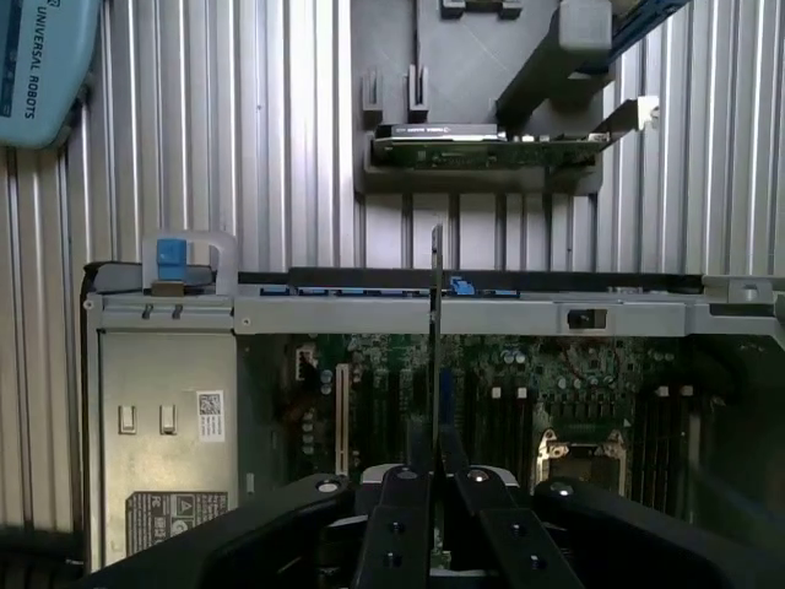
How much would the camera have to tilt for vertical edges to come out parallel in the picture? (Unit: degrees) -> approx. 86°
